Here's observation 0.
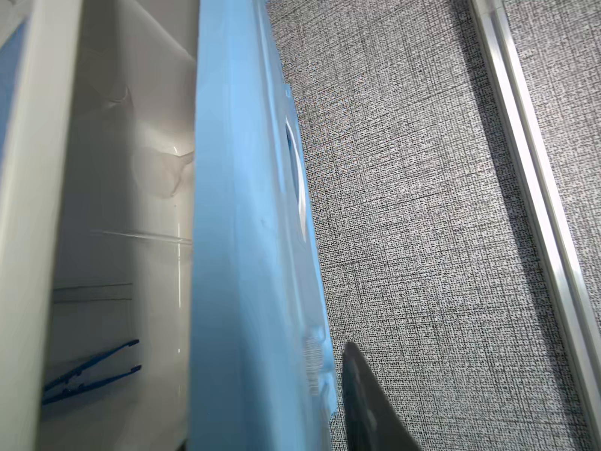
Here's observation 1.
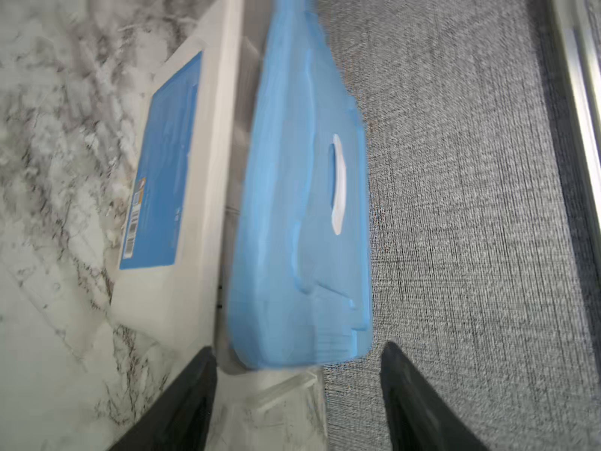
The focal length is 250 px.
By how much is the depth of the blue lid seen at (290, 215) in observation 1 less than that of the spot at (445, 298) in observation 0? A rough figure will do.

25 cm.

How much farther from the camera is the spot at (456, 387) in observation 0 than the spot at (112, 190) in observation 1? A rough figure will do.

18 cm.

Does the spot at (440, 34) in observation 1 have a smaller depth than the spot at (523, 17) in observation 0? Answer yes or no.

No.

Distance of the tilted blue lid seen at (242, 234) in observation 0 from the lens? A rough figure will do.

6 cm.

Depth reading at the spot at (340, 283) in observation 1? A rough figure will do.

25 cm.

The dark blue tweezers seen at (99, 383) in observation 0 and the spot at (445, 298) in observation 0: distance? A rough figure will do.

48 cm.

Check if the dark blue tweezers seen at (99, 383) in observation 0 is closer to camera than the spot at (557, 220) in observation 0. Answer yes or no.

Yes.

